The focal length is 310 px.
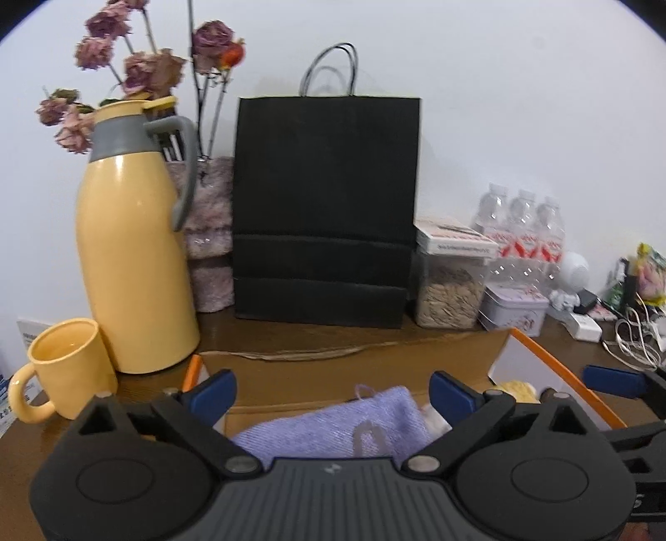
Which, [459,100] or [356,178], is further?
[459,100]

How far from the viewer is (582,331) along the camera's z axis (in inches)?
15.94

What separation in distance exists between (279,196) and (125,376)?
12.03 inches

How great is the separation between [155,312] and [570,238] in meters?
0.720

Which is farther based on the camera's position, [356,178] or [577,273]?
[577,273]

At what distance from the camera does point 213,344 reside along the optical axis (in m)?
0.385

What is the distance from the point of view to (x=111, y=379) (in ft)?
0.880

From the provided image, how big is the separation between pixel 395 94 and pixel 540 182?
31.0 centimetres

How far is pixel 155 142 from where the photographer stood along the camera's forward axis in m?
0.269

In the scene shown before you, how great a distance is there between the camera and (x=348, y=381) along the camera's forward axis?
0.285 m

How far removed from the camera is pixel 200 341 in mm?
389

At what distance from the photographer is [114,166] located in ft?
0.780

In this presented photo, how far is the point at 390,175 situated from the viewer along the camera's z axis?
368mm

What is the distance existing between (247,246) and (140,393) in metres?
0.244

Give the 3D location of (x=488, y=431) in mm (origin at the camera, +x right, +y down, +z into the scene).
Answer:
(42, 36, 71)

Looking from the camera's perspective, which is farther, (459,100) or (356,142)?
(459,100)

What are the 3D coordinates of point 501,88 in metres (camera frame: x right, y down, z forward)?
(0.295, -0.373, 0.389)

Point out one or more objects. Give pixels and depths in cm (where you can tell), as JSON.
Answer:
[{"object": "yellow mug", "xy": [67, 366]}, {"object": "yellow jug", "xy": [133, 258], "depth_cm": 26.9}, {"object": "black paper bag", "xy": [325, 208], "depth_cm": 39.6}, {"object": "purple cloth", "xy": [333, 425], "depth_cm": 17.9}]
